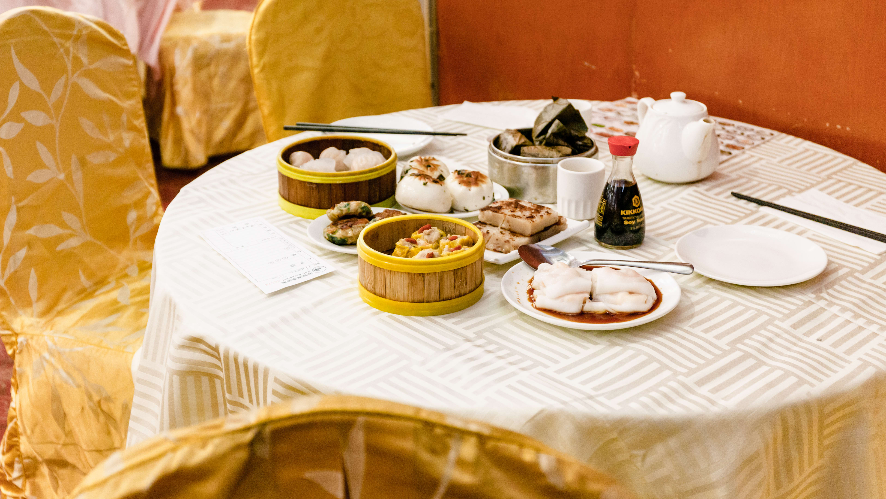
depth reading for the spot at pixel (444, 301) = 4 ft
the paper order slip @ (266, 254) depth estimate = 4 ft
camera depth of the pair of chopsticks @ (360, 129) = 5 ft
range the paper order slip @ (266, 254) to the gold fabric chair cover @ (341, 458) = 2 ft
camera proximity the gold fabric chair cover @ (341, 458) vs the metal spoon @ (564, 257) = The gold fabric chair cover
